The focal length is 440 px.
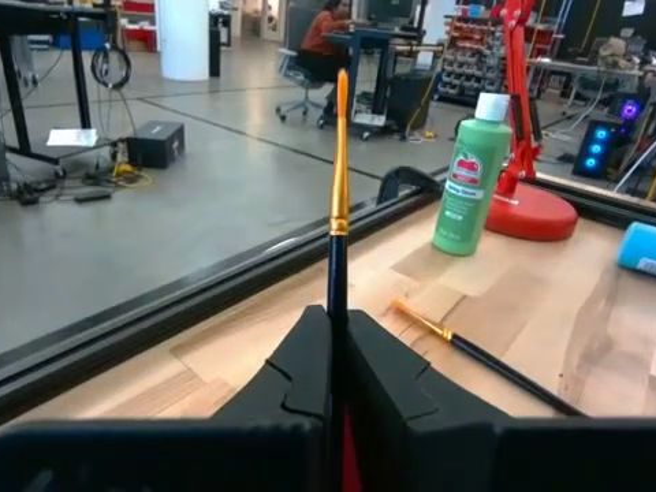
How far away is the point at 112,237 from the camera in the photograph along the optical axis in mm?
2104

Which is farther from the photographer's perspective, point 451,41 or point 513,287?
point 451,41

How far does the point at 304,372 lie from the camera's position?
0.072m

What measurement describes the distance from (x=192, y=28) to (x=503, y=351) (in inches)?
227.70

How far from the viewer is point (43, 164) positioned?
269.0 cm

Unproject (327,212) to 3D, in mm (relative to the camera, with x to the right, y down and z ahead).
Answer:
(-11, -198, 2648)

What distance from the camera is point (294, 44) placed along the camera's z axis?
4316mm

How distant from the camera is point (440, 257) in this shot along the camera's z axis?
47.9 cm

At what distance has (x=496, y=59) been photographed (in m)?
5.565

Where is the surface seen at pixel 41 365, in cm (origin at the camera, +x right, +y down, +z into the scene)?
(-17.5, 7.3, 25.5)

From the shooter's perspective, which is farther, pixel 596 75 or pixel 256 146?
pixel 596 75

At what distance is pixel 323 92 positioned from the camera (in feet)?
16.330

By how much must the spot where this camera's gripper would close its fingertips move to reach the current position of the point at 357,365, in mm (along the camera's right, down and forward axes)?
(4, 2, -27)

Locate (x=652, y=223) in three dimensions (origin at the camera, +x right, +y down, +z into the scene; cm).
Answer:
(41.2, -2.9, 59.5)

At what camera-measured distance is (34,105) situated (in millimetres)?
3594

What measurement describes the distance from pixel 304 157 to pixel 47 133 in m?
1.888

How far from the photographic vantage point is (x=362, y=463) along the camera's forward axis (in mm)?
83

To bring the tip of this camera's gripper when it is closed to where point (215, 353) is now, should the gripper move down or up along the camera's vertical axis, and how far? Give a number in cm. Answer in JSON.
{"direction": "down", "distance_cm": 5.5}

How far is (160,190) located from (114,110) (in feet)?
4.792

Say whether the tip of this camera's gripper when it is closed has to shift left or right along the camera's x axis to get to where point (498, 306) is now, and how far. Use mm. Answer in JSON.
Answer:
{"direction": "right", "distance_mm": 149}

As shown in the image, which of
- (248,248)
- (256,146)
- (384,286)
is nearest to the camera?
(384,286)

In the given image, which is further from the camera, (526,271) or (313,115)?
(313,115)

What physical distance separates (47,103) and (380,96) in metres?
3.063

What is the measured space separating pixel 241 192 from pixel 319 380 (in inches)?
109.82

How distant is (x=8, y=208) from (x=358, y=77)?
3202 millimetres

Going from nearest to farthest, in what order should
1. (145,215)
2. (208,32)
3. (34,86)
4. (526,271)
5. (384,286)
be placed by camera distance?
1. (384,286)
2. (526,271)
3. (145,215)
4. (34,86)
5. (208,32)

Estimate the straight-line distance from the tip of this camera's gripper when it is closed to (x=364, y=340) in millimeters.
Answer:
24
